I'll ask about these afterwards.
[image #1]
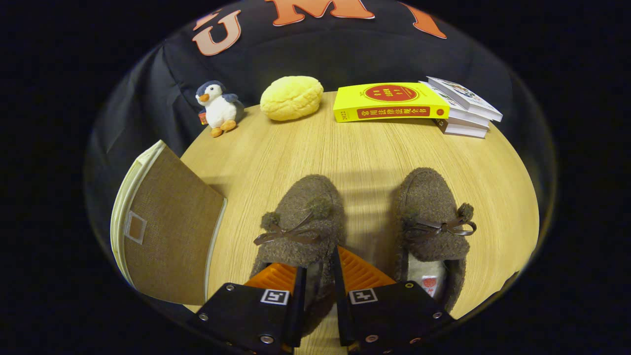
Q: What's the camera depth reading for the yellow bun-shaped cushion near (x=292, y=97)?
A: 320 millimeters
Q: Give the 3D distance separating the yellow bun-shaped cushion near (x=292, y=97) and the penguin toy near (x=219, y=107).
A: 283 millimeters
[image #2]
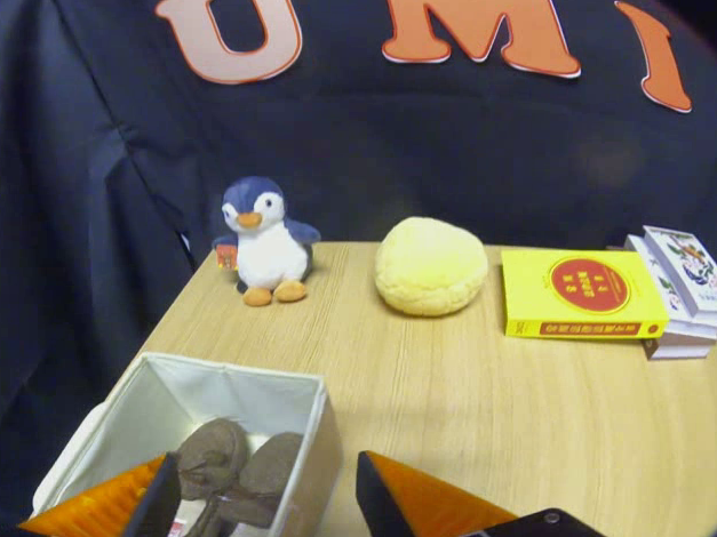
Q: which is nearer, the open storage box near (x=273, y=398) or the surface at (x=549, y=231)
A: the open storage box near (x=273, y=398)
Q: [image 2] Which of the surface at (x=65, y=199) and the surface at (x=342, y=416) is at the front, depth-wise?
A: the surface at (x=342, y=416)
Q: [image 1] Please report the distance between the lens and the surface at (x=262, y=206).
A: 252 millimeters
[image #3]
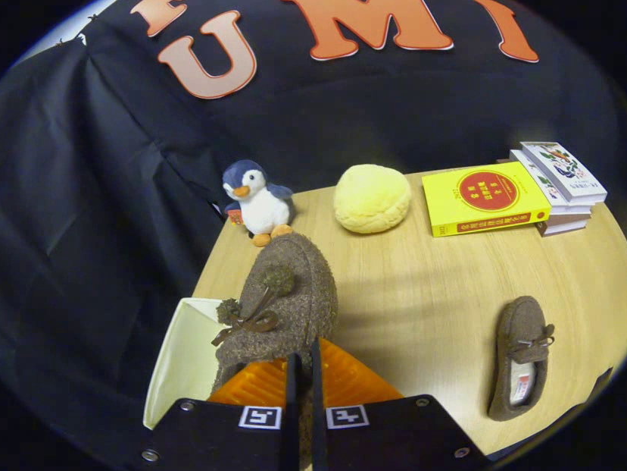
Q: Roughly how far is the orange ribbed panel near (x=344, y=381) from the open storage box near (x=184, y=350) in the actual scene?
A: 330 millimeters
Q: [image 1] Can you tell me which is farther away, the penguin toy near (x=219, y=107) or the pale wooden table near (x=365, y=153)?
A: the penguin toy
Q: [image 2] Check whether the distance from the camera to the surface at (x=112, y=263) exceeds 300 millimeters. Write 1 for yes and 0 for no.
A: 1
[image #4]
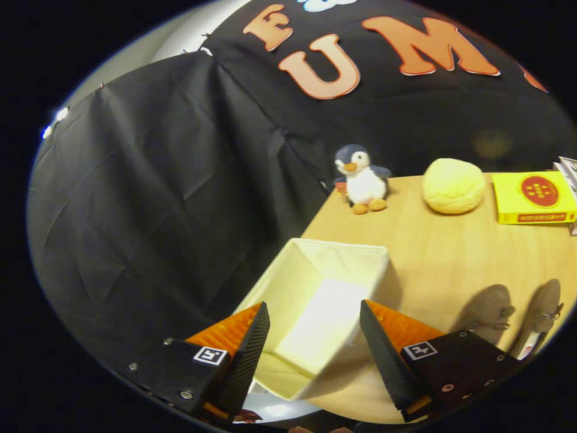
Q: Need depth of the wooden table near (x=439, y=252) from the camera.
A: 311 millimeters
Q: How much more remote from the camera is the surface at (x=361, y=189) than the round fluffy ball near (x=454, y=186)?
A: 238 millimeters
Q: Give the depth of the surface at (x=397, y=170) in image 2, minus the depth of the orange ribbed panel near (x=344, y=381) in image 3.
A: 649 millimeters
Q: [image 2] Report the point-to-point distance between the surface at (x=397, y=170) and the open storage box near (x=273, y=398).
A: 579 millimeters
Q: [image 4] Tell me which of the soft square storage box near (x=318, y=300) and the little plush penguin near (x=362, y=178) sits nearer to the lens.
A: the soft square storage box
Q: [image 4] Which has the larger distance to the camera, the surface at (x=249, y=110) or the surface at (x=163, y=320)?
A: the surface at (x=249, y=110)
